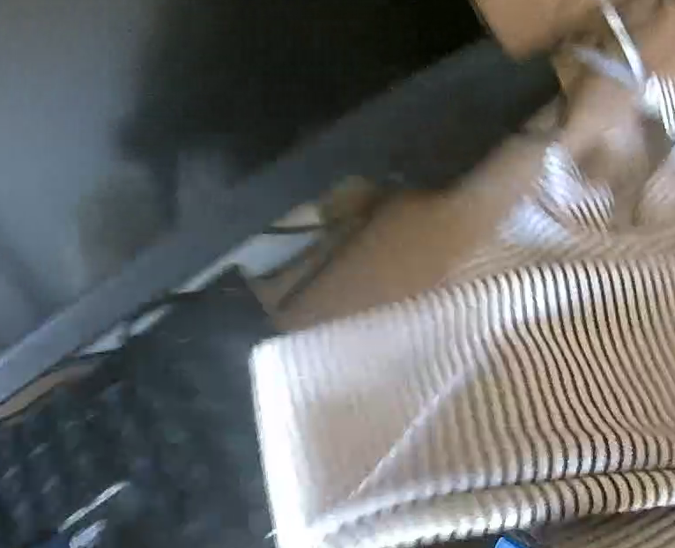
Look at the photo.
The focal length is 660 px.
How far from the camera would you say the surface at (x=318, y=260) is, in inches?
14.3

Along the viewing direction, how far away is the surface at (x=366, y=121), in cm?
21.8

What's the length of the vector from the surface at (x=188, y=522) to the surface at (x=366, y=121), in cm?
15.4

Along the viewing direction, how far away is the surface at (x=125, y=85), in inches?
8.1

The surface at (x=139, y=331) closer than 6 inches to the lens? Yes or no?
No.

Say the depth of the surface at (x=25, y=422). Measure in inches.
10.8

